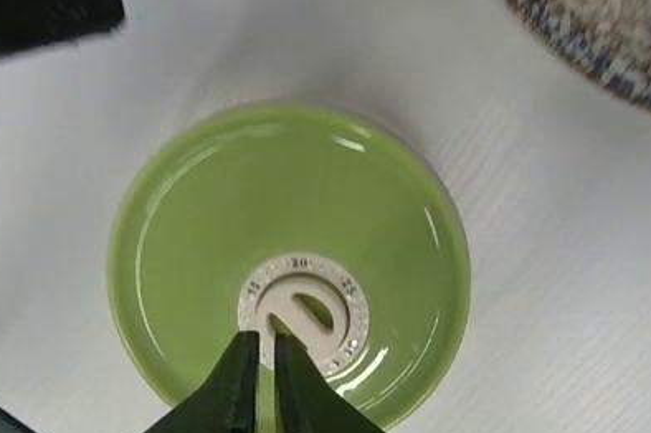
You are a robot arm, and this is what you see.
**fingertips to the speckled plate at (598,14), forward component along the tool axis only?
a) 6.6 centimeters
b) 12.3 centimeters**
b) 12.3 centimeters

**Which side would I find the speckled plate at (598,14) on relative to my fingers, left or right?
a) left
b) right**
b) right

